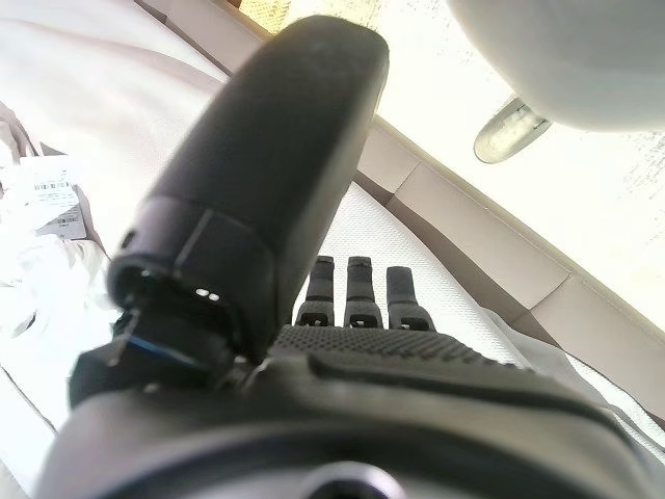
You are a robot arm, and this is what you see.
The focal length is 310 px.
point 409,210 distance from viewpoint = 40.5 centimetres
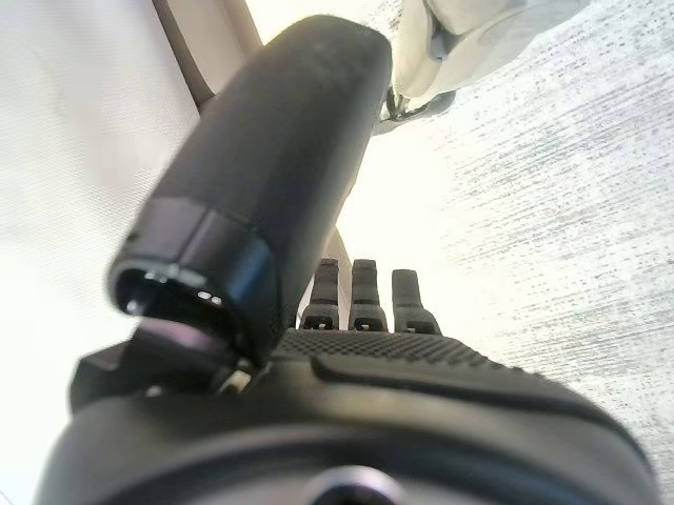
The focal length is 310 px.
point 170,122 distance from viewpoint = 36.2 centimetres
